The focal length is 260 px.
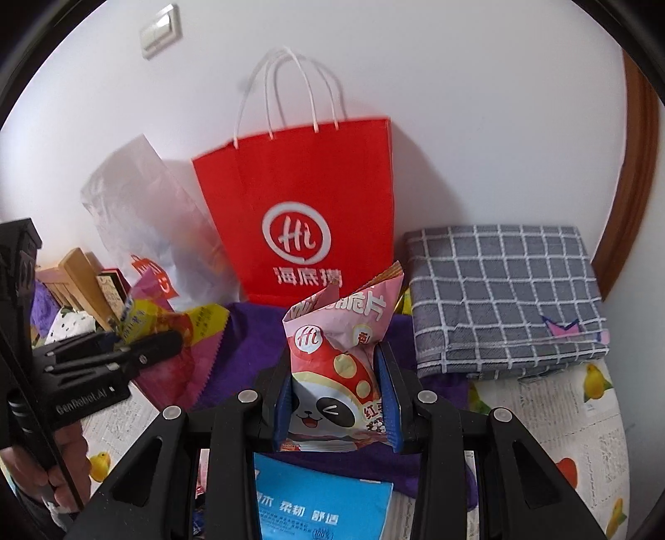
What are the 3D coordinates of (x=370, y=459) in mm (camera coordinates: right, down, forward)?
(35, 187, 222)

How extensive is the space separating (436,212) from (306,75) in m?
0.278

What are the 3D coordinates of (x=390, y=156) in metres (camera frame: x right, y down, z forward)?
(0.051, -0.124, 0.226)

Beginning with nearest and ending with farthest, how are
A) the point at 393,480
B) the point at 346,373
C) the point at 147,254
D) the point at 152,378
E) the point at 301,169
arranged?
1. the point at 346,373
2. the point at 152,378
3. the point at 393,480
4. the point at 301,169
5. the point at 147,254

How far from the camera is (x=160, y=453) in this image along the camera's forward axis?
46 millimetres

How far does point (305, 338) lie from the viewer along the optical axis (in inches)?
3.94

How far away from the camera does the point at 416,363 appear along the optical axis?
29.9 centimetres

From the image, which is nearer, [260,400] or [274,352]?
[260,400]

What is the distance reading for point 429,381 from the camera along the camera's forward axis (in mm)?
268

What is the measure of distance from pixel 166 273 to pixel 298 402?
1.162 ft

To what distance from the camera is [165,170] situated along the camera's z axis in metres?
0.285

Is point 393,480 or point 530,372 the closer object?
point 393,480

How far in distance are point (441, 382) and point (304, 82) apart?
411 mm

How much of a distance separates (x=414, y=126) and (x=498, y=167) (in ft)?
0.459

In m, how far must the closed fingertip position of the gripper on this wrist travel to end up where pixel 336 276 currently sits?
0.202

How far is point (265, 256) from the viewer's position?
327mm

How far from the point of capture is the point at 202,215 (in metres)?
0.353

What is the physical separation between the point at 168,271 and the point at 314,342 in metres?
0.342

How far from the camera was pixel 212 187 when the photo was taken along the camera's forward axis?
10.47 inches

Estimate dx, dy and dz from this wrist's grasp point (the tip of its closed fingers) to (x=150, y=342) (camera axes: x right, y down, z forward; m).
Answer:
(-0.124, 0.003, 0.002)

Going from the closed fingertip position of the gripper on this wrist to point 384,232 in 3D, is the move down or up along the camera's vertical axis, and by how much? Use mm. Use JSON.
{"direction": "up", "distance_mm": 92}

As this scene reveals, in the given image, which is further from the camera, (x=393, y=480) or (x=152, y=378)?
(x=393, y=480)

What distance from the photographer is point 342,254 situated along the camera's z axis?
30.4 centimetres

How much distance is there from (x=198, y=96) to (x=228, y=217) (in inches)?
8.64

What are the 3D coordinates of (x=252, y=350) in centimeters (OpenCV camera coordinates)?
(-12.8, 10.1, 35.9)

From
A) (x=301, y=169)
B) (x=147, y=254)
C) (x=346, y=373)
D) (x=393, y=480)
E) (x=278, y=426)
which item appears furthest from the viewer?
(x=147, y=254)

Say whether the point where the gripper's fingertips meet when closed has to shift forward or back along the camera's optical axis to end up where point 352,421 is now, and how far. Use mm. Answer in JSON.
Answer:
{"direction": "back", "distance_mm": 38}
